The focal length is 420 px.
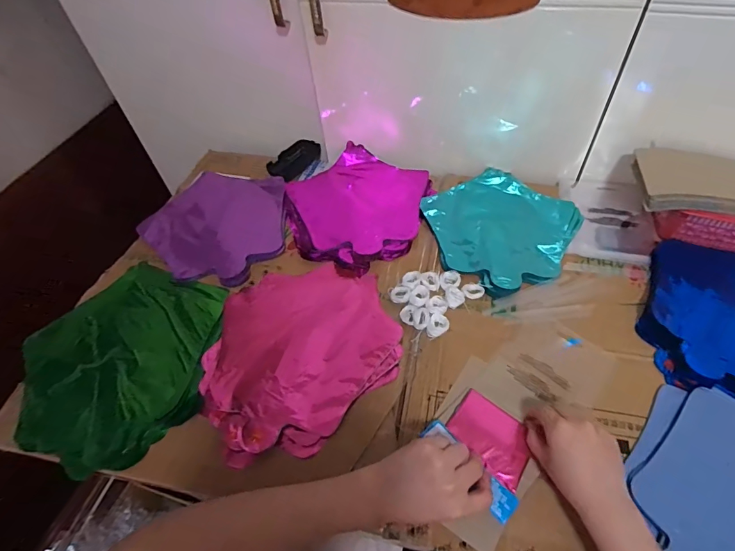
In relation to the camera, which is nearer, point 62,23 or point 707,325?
point 707,325

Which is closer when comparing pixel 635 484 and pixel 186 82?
pixel 635 484

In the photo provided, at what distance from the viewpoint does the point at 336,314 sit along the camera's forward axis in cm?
56.1

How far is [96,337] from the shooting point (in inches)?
22.27

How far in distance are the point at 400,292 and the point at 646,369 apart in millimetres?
317

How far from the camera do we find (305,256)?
630 mm

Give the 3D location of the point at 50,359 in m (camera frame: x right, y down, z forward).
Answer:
(-0.401, 0.106, 0.558)

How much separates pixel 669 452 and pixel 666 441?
0.037ft

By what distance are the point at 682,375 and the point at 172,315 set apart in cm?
64.9

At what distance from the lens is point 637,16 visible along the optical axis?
0.522 m

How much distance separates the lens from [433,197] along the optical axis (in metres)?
0.688

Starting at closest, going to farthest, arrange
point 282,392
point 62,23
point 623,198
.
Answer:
point 282,392 → point 623,198 → point 62,23

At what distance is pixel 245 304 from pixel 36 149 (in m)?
0.596

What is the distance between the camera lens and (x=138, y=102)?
95.0 centimetres

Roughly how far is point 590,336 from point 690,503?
0.637 ft

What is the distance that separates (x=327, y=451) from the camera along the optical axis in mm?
470

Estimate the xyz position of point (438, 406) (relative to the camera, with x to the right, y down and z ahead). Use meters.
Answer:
(0.084, 0.153, 0.487)

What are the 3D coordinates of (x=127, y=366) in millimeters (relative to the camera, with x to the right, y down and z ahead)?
(-294, 112, 535)

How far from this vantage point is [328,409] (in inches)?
19.22

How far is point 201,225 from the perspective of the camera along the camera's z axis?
2.283 feet

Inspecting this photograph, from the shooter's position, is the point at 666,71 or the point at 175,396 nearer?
the point at 175,396

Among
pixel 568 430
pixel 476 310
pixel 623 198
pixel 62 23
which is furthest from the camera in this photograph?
pixel 62 23

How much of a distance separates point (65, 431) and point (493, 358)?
20.12 inches
